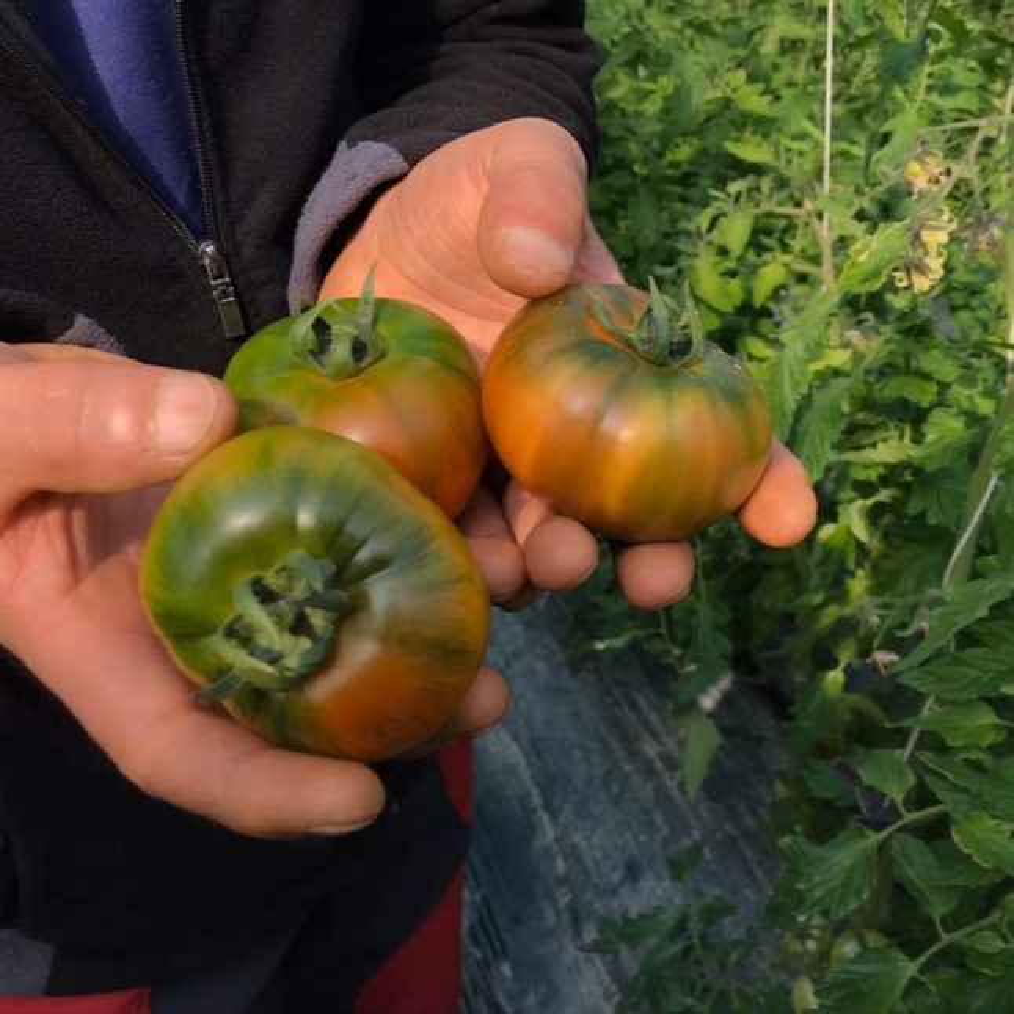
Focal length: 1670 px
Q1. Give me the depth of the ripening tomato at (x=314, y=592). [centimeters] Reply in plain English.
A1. The depth is 35.9 centimetres.

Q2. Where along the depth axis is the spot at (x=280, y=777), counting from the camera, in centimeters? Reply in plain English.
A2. Close to 36.2 centimetres.

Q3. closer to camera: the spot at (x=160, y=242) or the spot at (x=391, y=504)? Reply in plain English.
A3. It's the spot at (x=391, y=504).

